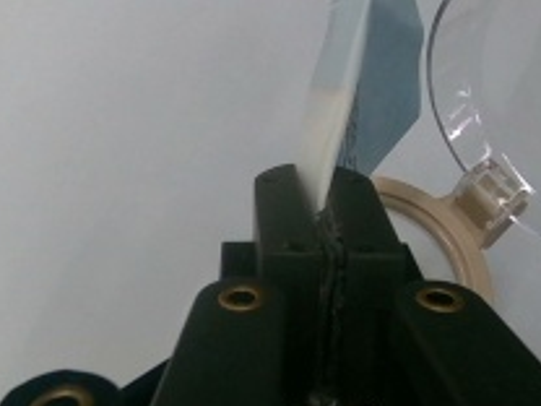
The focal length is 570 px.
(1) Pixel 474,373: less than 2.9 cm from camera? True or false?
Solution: False
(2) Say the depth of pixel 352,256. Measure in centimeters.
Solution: 8.6
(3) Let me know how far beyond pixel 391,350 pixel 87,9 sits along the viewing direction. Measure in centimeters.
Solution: 26.8
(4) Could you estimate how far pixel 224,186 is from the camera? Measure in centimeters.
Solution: 29.8
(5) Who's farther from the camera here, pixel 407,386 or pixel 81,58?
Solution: pixel 81,58
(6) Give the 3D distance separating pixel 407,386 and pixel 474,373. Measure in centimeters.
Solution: 1.4
